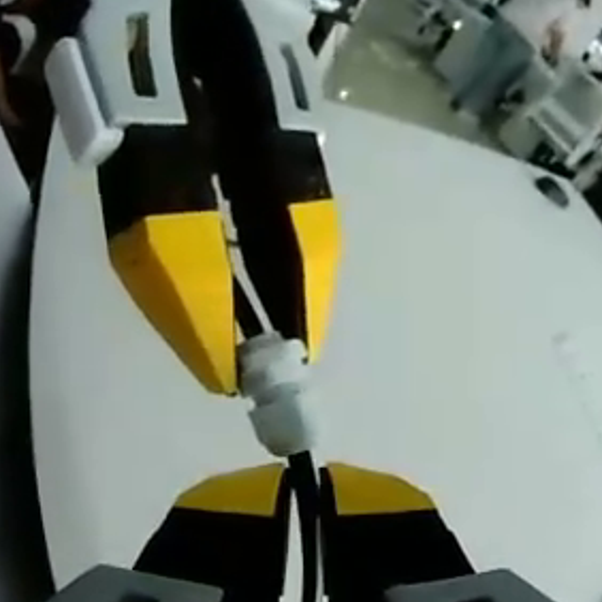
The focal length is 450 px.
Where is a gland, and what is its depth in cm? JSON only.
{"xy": [276, 387], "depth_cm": 10.9}
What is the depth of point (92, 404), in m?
0.251
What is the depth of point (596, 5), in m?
3.432
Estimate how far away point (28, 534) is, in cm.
19.0
